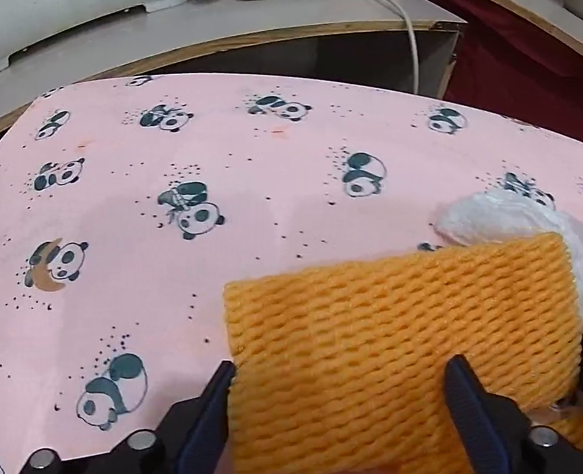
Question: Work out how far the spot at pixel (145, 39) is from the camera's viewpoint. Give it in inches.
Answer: 13.6 inches

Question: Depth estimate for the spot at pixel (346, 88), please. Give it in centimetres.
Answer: 23.4 centimetres

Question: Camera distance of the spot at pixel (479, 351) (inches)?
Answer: 4.0 inches

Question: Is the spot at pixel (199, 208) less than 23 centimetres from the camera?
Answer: yes

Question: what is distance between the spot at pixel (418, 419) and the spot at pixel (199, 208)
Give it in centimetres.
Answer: 12.7 centimetres

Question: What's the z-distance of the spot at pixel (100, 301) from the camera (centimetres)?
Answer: 13.9 centimetres

